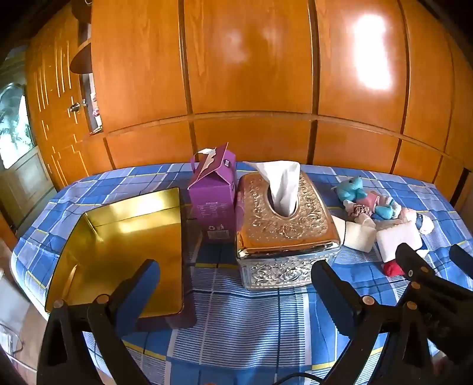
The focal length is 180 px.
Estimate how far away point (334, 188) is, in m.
0.42
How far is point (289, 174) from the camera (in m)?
0.23
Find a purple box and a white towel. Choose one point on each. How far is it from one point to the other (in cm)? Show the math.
Purple box: pixel (212, 187), depth ≈ 23.8 cm
White towel: pixel (390, 238), depth ≈ 22.7 cm
Difference across the image ≈ 31.0 cm
Depth difference = 23.8 − 22.7 = 1.1 cm
Distance = √(difference across the image² + depth difference²) = √(31.0² + 1.1²) = 31.0 cm
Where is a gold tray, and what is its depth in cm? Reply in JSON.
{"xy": [112, 238], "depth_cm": 33.4}
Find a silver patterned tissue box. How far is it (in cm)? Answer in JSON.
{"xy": [278, 249], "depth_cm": 17.7}
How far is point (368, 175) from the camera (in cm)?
49.6
